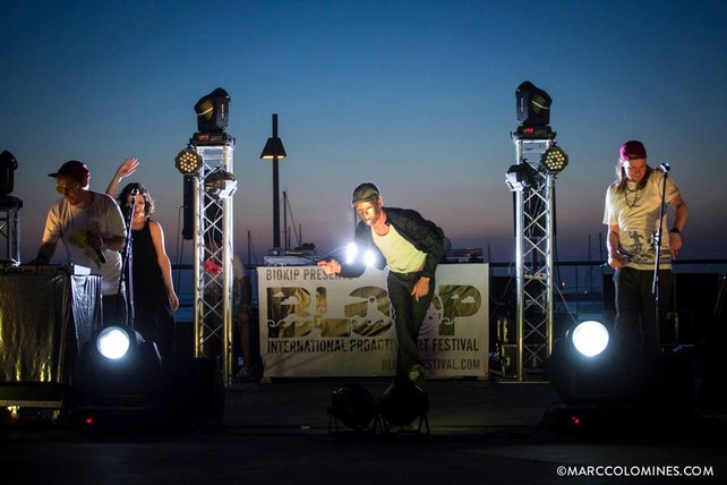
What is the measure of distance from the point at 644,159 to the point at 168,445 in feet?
12.4

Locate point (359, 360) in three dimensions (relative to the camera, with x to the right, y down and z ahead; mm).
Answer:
(-41, 1213, 10492)

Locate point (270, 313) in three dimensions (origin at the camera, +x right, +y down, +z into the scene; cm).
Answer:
(-97, 73, 1063)

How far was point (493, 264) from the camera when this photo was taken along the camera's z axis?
14539 mm

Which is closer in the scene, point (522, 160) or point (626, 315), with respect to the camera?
point (626, 315)

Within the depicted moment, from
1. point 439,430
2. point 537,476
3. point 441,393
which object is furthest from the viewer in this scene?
point 441,393

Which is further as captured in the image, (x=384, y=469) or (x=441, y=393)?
(x=441, y=393)

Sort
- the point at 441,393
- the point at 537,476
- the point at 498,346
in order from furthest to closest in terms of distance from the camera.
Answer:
the point at 498,346
the point at 441,393
the point at 537,476

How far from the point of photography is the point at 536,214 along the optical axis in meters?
10.8

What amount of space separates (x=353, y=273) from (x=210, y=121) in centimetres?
380

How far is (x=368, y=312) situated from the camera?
34.5 ft

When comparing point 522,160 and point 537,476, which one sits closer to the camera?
point 537,476

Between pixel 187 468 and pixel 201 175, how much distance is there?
551cm

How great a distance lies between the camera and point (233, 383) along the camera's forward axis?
1066 centimetres

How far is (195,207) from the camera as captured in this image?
10250mm

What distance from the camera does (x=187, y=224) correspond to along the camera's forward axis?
1107cm

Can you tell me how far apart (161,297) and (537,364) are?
4.37m

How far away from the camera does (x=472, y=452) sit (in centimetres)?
557

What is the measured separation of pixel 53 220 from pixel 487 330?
4.96 metres

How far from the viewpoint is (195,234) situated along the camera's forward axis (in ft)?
33.8

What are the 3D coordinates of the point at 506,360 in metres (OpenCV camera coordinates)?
(1.52, 1.26, 10.90)

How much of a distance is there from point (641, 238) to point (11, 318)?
4304mm

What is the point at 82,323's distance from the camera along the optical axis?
6852 millimetres
